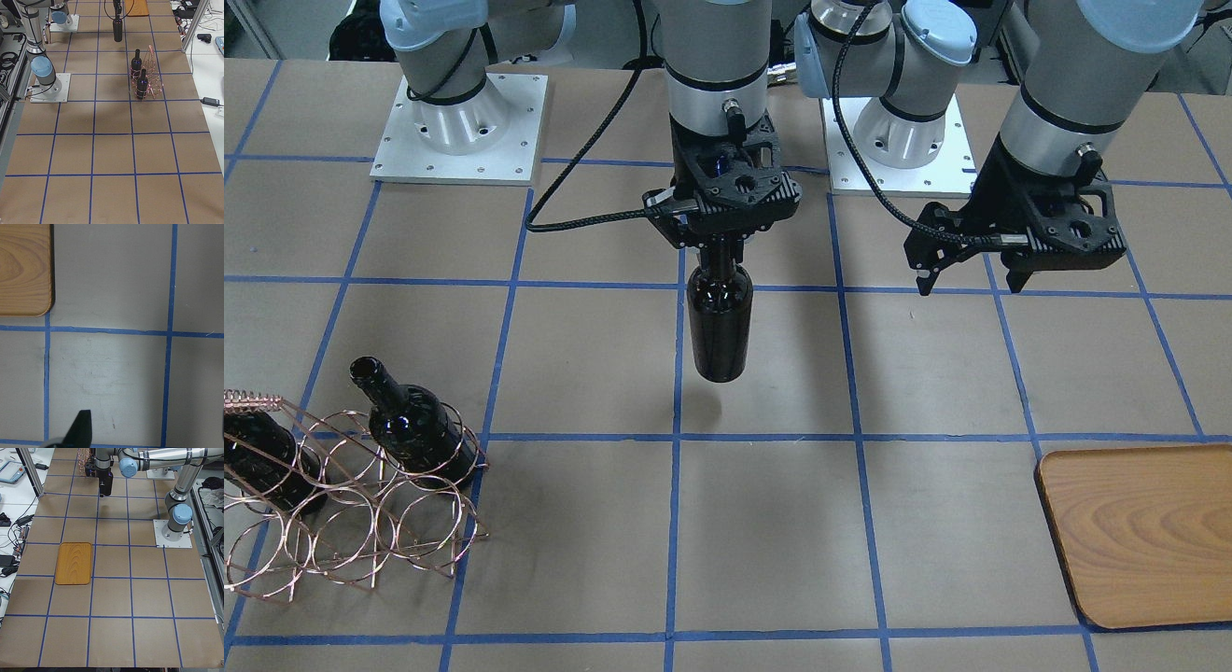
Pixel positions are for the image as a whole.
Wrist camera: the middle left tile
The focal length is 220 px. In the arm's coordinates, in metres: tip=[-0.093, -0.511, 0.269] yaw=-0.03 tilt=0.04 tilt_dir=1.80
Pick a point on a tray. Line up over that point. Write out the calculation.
Tray: at (17, 266)
Where the gripper would land: (146, 356)
Gap right in the image: about -0.248 m
Gap up in the image: about 0.179 m
Image right, in the arm's axes = (cos(yaw), sin(yaw)) = (cos(-0.03), sin(-0.03)) = (1.000, -0.030)
Image up, in the arm's axes = (-sin(yaw), cos(yaw)) = (0.030, 1.000)
Move = gap right * image right + gap up * image up = -0.248 * (1.000, -0.030) + 0.179 * (0.030, 1.000) = (-0.243, 0.186) m
Goal = tip + move = (-0.093, -0.511) + (-0.243, 0.186) = (-0.336, -0.325) m
Distance to move = sqrt((-0.243)^2 + 0.186^2) = 0.306 m
Lined up before moving (within 0.02 m)? 0.306 >= 0.02, so no
